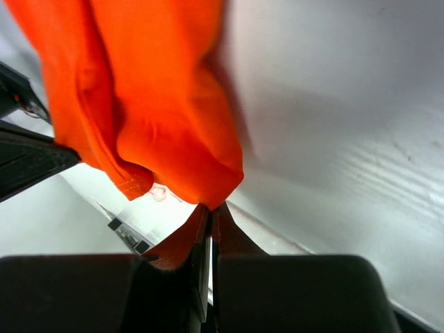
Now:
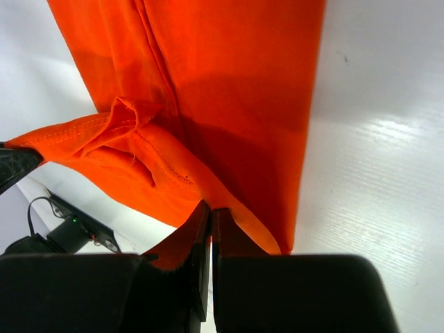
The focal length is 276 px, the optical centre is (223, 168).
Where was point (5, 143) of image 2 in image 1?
moved
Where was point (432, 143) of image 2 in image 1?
out of view
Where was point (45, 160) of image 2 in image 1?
moved
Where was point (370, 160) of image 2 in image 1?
out of view
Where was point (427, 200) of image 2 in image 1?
out of view
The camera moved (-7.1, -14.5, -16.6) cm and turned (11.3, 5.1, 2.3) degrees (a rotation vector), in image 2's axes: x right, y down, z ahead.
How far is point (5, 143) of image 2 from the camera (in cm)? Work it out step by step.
In image 1: it moved, so can't triangulate
Depth ~ 19.4 cm
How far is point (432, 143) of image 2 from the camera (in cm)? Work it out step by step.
In image 1: out of view, so can't triangulate
Depth ~ 12.6 cm
